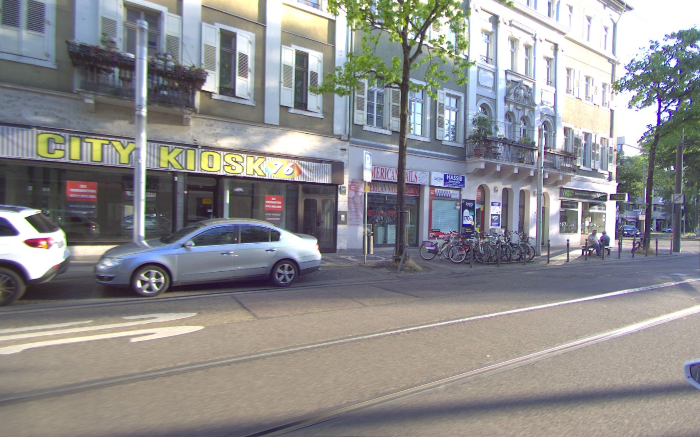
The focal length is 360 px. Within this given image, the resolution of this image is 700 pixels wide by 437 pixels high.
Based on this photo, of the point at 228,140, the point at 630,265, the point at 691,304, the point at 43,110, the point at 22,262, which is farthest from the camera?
the point at 630,265

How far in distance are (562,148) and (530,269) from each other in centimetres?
1286

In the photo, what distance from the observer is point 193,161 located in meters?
11.6

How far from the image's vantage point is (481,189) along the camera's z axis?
19855 mm

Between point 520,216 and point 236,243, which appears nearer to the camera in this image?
point 236,243

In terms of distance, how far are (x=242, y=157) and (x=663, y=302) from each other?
464 inches

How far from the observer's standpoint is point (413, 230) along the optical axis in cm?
1769

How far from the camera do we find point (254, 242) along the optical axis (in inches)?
313

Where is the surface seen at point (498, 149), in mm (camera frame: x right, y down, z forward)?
(8083, -3850, 19927)

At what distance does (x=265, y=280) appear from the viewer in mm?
8453

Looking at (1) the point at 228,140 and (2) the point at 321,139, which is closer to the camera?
(1) the point at 228,140

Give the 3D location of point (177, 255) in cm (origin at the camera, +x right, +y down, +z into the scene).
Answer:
(-350, 66, 716)

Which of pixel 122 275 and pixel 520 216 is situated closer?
pixel 122 275

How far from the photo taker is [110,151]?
411 inches

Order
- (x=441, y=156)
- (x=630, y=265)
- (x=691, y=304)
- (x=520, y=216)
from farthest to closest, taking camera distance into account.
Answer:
1. (x=520, y=216)
2. (x=441, y=156)
3. (x=630, y=265)
4. (x=691, y=304)

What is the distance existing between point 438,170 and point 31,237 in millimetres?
15180

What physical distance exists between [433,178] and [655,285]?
32.6 feet

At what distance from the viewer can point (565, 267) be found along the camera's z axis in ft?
40.1

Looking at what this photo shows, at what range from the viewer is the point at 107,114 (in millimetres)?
10510

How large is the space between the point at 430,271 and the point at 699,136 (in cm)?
5220

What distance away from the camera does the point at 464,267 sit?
1173 centimetres

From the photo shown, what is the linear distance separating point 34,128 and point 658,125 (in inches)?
1121

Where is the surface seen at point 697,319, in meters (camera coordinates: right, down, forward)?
(5.52, 1.52, 5.75)
